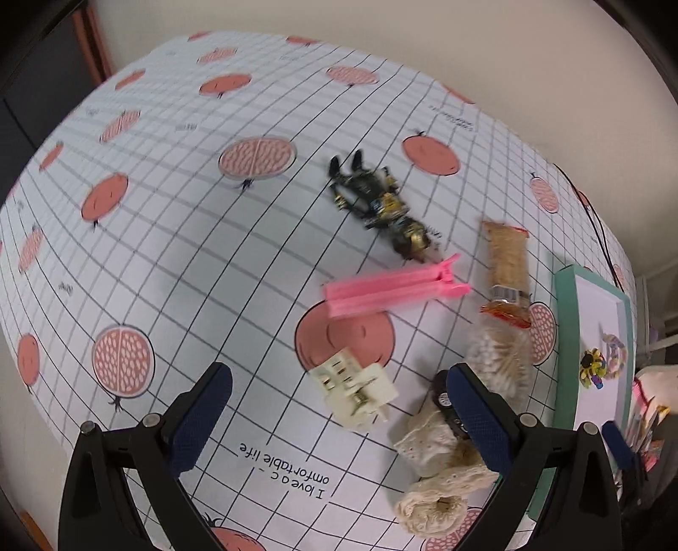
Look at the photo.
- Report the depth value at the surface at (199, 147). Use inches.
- 8.1in
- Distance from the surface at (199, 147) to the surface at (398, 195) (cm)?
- 20.3cm
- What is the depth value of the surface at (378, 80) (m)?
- 0.277m
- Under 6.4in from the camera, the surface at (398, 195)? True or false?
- false
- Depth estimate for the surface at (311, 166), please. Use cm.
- 21.4cm
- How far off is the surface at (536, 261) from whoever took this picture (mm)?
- 225mm
